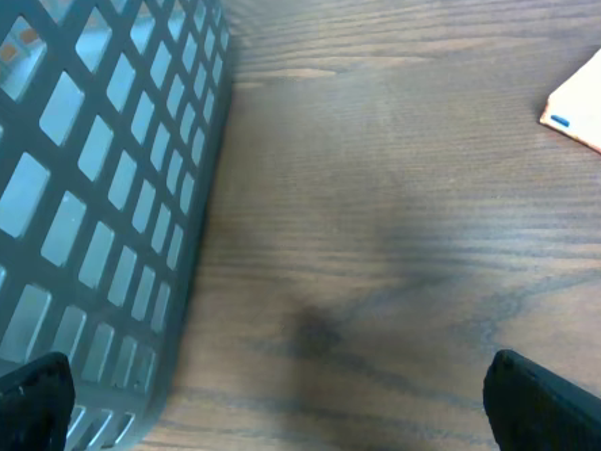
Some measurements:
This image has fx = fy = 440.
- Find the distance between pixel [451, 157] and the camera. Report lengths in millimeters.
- 295 mm
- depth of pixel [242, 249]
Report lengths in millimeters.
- 291 mm
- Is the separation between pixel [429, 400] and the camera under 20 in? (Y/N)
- Y
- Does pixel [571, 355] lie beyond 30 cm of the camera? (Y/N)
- N
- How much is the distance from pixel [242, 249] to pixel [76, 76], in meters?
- 0.162 m
